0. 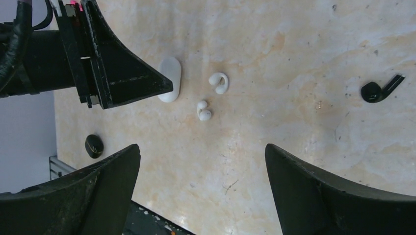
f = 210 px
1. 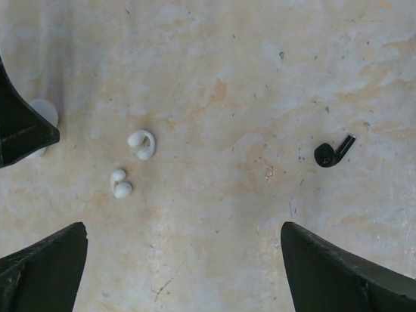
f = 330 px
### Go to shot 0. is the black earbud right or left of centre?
right

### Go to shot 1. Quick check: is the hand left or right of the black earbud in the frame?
left

